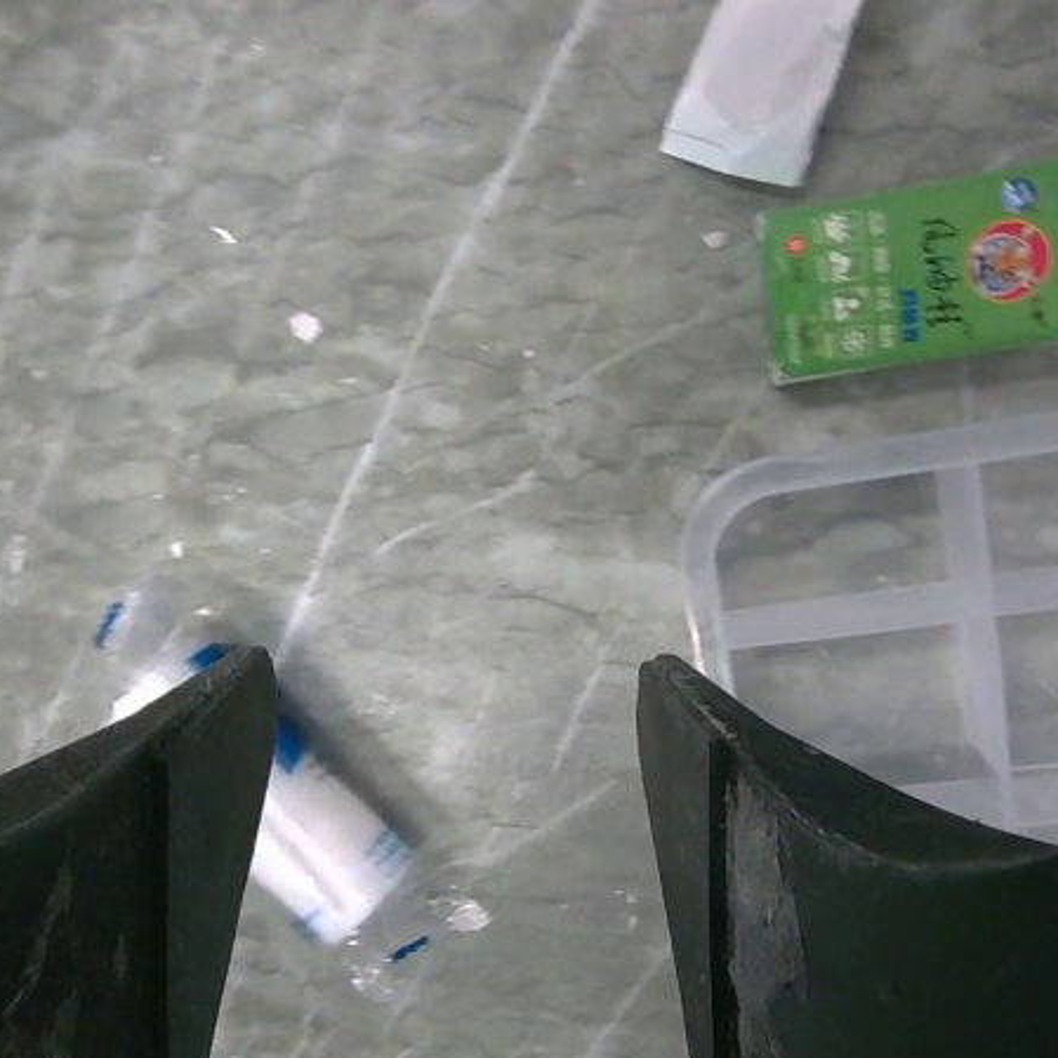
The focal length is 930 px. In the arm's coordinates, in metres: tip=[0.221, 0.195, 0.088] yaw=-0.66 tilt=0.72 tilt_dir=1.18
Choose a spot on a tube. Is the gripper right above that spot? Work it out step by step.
Tube: at (295, 823)
Going straight down, the gripper lands at: (550, 567)
Error right in the picture: about -0.056 m
Error up in the picture: about -0.060 m
Picture right, in the arm's axes = (cos(yaw), sin(yaw)) = (cos(-0.66), sin(-0.66)) = (0.790, -0.613)
Picture up, in the arm's axes = (-sin(yaw), cos(yaw)) = (0.613, 0.790)
Move = error right * picture right + error up * picture up = -0.056 * (0.790, -0.613) + (-0.060) * (0.613, 0.790) = (-0.081, -0.013) m
New position = tip + move = (0.221, 0.195) + (-0.081, -0.013) = (0.140, 0.182) m
Length of the move = sqrt((-0.081)^2 + (-0.013)^2) = 0.082 m
Lined up (within 0.02 m)? 0.082 >= 0.02, so no
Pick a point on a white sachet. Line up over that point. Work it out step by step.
White sachet: at (762, 83)
Going straight down, the gripper lands at: (550, 567)
Error right in the picture: about 0.043 m
Error up in the picture: about 0.106 m
Picture right, in the arm's axes = (cos(yaw), sin(yaw)) = (cos(-0.66), sin(-0.66)) = (0.790, -0.613)
Picture up, in the arm's axes = (-sin(yaw), cos(yaw)) = (0.613, 0.790)
Move = error right * picture right + error up * picture up = 0.043 * (0.790, -0.613) + 0.106 * (0.613, 0.790) = (0.099, 0.057) m
New position = tip + move = (0.221, 0.195) + (0.099, 0.057) = (0.320, 0.252) m
Length of the move = sqrt(0.099^2 + 0.057^2) = 0.114 m
Lined up before the move (within 0.02 m)? 0.114 >= 0.02, so no
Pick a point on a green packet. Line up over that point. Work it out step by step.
Green packet: at (917, 267)
Going straight down, the gripper lands at: (550, 567)
Error right in the picture: about 0.074 m
Error up in the picture: about 0.068 m
Picture right, in the arm's axes = (cos(yaw), sin(yaw)) = (cos(-0.66), sin(-0.66)) = (0.790, -0.613)
Picture up, in the arm's axes = (-sin(yaw), cos(yaw)) = (0.613, 0.790)
Move = error right * picture right + error up * picture up = 0.074 * (0.790, -0.613) + 0.068 * (0.613, 0.790) = (0.100, 0.008) m
New position = tip + move = (0.221, 0.195) + (0.100, 0.008) = (0.321, 0.203) m
Length of the move = sqrt(0.100^2 + 0.008^2) = 0.100 m
Lined up before the move (within 0.02 m)? 0.100 >= 0.02, so no
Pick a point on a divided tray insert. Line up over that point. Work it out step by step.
Divided tray insert: at (993, 599)
Going straight down, the gripper lands at: (550, 567)
Error right in the picture: about 0.101 m
Error up in the picture: about -0.003 m
Picture right, in the arm's axes = (cos(yaw), sin(yaw)) = (cos(-0.66), sin(-0.66)) = (0.790, -0.613)
Picture up, in the arm's axes = (-sin(yaw), cos(yaw)) = (0.613, 0.790)
Move = error right * picture right + error up * picture up = 0.101 * (0.790, -0.613) + (-0.003) * (0.613, 0.790) = (0.078, -0.064) m
New position = tip + move = (0.221, 0.195) + (0.078, -0.064) = (0.299, 0.131) m
Length of the move = sqrt(0.078^2 + (-0.064)^2) = 0.101 m
Lined up before the move (within 0.02 m)? 0.101 >= 0.02, so no
